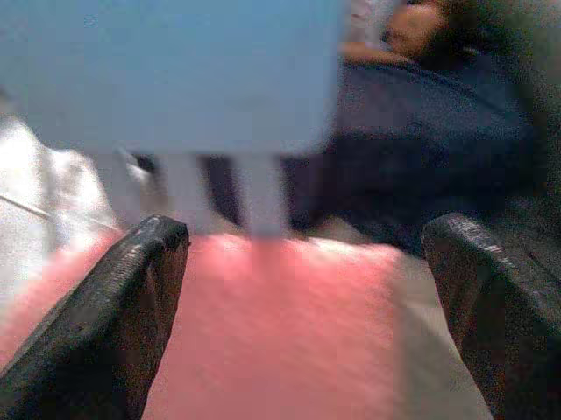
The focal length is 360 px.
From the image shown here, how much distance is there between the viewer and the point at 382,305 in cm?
34.7

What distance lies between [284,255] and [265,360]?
111 mm

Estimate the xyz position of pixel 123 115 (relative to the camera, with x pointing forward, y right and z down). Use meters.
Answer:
(0.349, -0.155, -0.090)

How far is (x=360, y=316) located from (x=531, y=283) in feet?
0.94

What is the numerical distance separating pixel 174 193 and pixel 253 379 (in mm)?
211

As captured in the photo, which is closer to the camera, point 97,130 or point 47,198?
point 97,130

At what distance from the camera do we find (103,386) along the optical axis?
60mm

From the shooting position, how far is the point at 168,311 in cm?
8.7

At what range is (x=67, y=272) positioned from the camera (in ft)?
1.27

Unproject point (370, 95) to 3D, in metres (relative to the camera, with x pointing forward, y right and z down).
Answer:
(0.820, 0.206, -0.258)

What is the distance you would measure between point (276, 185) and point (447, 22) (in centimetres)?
72.4

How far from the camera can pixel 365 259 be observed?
383mm

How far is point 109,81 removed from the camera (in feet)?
1.09

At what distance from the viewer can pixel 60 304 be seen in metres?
0.06

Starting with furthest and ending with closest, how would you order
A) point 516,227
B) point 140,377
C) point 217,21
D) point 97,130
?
point 516,227, point 97,130, point 217,21, point 140,377

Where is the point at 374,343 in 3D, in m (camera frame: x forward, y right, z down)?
(0.321, 0.085, 0.123)

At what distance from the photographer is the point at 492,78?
0.81 meters

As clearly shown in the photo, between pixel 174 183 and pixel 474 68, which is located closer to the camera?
pixel 174 183

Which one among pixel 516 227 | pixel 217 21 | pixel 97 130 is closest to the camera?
pixel 217 21

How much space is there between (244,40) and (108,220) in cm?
27.6

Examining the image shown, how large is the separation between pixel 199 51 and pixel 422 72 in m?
0.72

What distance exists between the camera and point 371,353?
315mm

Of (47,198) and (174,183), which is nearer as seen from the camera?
(174,183)
